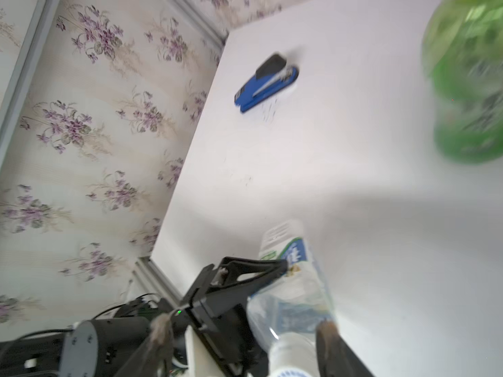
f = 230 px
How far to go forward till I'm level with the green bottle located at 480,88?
About 0.117 meters along the axis.
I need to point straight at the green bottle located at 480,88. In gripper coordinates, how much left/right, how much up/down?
You'd move 0.168 meters right and 0.083 meters up.
